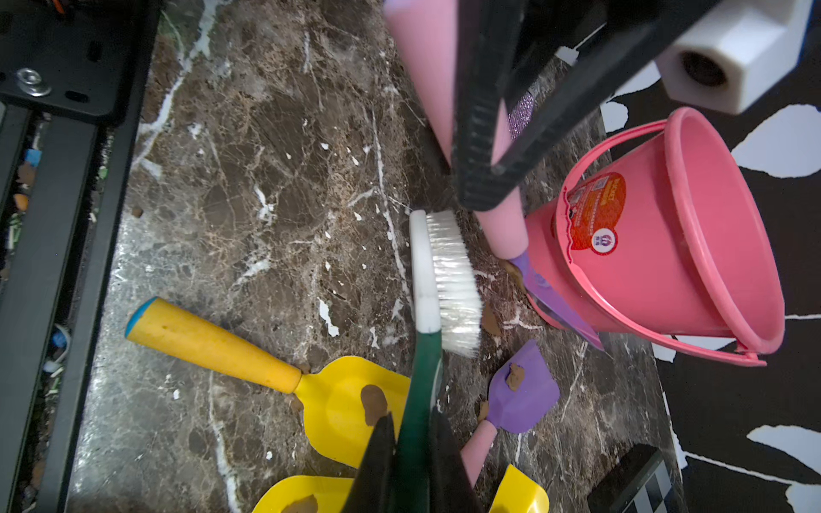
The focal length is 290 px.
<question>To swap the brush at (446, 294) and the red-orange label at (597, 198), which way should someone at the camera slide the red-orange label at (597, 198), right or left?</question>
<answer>left</answer>
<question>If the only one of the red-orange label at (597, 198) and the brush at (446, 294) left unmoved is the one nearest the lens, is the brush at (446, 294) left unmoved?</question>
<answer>yes</answer>
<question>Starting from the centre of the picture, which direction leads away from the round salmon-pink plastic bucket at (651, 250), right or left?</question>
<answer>left</answer>
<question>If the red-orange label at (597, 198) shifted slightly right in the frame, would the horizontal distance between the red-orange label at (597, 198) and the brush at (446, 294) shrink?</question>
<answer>no</answer>
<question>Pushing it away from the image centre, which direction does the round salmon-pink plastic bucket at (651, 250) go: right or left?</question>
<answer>right</answer>
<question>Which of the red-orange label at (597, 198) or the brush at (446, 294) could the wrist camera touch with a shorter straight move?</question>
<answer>the brush</answer>
